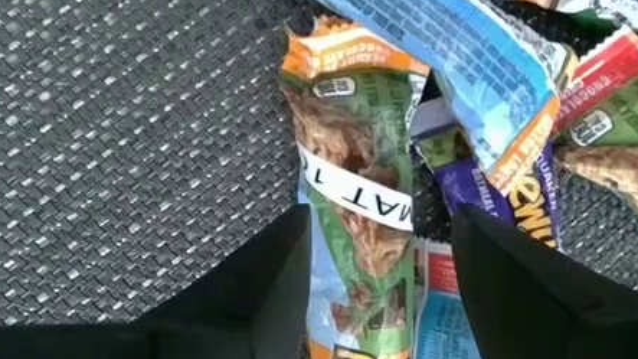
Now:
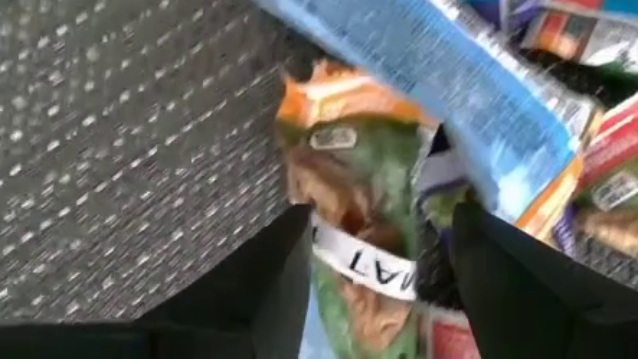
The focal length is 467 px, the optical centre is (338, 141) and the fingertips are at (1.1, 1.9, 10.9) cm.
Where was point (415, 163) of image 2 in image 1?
[408, 108]
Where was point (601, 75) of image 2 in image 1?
[577, 22]
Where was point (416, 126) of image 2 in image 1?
[408, 74]
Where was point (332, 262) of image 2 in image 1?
[337, 198]
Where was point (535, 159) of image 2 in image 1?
[514, 97]
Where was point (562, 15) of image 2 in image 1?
out of view
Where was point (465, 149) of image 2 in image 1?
[452, 90]
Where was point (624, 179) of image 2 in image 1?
[598, 117]
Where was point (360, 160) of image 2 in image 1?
[359, 107]
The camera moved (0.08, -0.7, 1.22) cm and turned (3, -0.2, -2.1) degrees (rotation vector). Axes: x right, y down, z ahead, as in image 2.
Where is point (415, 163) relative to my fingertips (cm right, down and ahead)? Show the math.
In image 1: (408, 108)
Lens distortion: small
With the camera's turn undone = (408, 108) rotated by (-3, 0.2, 2.1) degrees = (410, 135)
Disparity in y = 135 - 163 = -28 px
Pixels from centre = 135 - 141 = -6 px
Depth = (focal length × move down - pixels from centre × move ahead) / disparity = (467 × (-0.7) - (-6) × 1.22) / (-28) = (-326.9 - (-7.32)) / (-28) = -319.58 / (-28) = 11.4 cm
Right of the camera = (x - centre x) × depth / focal length = (415 - 338) × 11.4 / 467 = 1.9 cm
Down from the camera = (y - centre y) × depth / focal length = (163 - 141) × 11.4 / 467 = 0.5 cm
Offset = (right, down, depth) - fingertips = (1.9, 0.5, 11.4) - (1.1, 1.9, 10.9) = (0.8, -1.4, 0.5) cm
Between the fingers? maybe
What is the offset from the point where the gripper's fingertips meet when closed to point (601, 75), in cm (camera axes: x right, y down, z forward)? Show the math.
In image 1: (577, 22)
Lens distortion: small
With the camera's turn undone = (577, 22) rotated by (-3, 0.2, 2.1) degrees = (580, 56)
Disparity in x = 580 - 601 = -21 px
Pixels from centre = 580 - 338 = 242 px
Depth = (focal length × move right - pixels from centre × move ahead) / disparity = (467 × 0.08 - 242 × 1.22) / (-21) = (37.36 - 295.24) / (-21) = -257.88 / (-21) = 12.3 cm
Right of the camera = (x - centre x) × depth / focal length = (601 - 338) × 12.3 / 467 = 6.9 cm
Down from the camera = (y - centre y) × depth / focal length = (75 - 141) × 12.3 / 467 = -1.7 cm
Offset = (right, down, depth) - fingertips = (6.9, -1.7, 12.3) - (1.1, 1.9, 10.9) = (5.8, -3.6, 1.4) cm
Between the fingers? no
